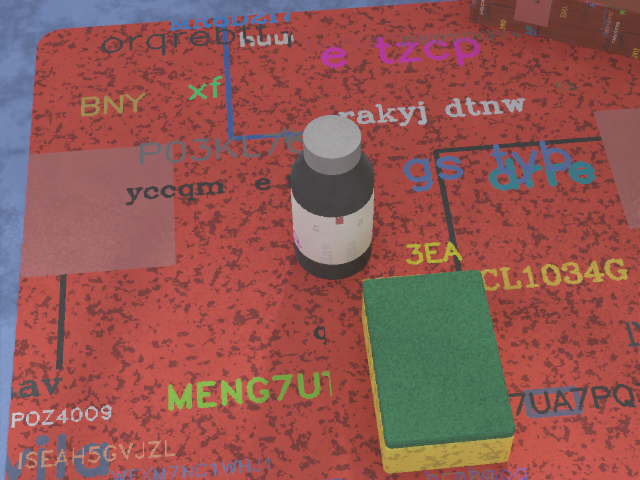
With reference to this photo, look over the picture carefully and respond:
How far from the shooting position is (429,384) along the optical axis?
607mm

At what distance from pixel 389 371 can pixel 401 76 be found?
0.799 feet

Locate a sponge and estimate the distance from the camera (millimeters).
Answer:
(435, 372), 611 millimeters

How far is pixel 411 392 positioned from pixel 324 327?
0.082 meters

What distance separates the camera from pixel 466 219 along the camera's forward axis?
28.06 inches

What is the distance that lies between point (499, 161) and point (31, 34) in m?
0.325

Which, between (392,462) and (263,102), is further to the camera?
(263,102)

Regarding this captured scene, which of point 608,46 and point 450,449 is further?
point 608,46

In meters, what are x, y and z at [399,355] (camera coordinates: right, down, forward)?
(0.040, 0.059, 0.618)

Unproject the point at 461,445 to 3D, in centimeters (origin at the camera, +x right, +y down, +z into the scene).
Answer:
(6.9, 10.1, 59.6)

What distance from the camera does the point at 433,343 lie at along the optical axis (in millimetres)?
622

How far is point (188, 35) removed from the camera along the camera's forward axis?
81.0cm

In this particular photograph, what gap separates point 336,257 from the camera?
67.1cm

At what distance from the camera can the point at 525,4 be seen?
2.576 feet

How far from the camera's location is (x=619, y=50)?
789mm

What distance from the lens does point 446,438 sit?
0.590 meters

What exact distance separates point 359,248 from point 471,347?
92 millimetres

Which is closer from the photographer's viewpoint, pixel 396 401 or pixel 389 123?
pixel 396 401
